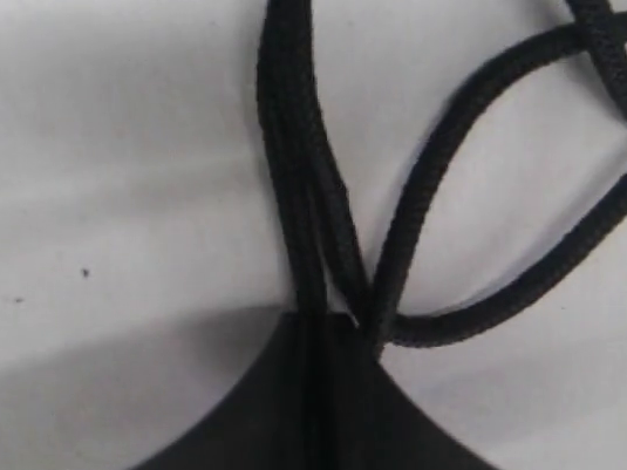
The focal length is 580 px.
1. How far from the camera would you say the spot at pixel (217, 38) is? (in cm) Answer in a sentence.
In camera coordinates, the spot at pixel (217, 38) has a depth of 10.1 cm.
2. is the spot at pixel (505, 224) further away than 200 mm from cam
no
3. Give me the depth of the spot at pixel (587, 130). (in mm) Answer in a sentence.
From the viewpoint of this photo, the spot at pixel (587, 130) is 130 mm away.
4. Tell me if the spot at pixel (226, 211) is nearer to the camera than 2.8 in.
no
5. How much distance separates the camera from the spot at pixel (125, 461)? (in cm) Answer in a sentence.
From the viewpoint of this photo, the spot at pixel (125, 461) is 12.3 cm away.
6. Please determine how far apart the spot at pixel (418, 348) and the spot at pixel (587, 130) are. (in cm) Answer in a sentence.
Going straight from the spot at pixel (418, 348) to the spot at pixel (587, 130) covers 6.1 cm.
